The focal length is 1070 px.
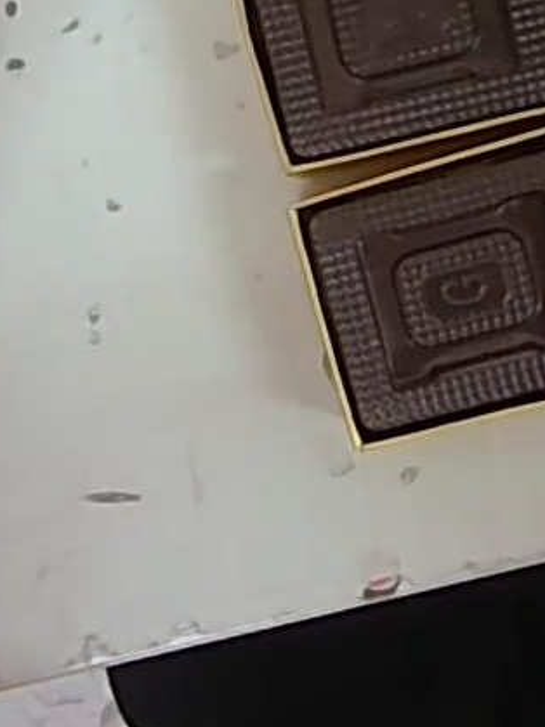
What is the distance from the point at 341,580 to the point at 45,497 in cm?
7.5

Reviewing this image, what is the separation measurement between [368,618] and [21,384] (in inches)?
8.96

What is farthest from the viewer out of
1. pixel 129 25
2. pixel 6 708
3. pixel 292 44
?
pixel 6 708

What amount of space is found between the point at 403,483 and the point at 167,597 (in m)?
0.065

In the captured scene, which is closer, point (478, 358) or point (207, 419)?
point (478, 358)

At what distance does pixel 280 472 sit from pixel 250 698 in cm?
22.4

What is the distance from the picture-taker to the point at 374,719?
1.441ft

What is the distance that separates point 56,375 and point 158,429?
0.028m

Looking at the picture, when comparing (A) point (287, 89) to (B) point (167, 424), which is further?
(B) point (167, 424)

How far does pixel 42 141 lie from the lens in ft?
0.846

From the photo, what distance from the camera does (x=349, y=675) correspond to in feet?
1.461

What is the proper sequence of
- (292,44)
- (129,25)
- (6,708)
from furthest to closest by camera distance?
(6,708) > (129,25) > (292,44)

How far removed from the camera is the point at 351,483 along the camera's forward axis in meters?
0.265

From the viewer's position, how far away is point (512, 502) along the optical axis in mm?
262

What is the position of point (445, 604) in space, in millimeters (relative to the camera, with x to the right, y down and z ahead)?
(70, 97, 435)

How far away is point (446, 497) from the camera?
0.264m

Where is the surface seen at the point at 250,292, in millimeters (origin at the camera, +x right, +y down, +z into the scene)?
(-5, -17, 259)

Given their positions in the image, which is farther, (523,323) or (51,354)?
(51,354)

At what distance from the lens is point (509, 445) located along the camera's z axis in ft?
0.852

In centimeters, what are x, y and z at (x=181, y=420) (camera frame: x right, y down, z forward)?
(-2.2, 1.4, 26.6)

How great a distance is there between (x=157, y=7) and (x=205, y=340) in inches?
3.16

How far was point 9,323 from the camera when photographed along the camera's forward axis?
266 mm

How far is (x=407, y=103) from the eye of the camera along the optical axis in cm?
22.4
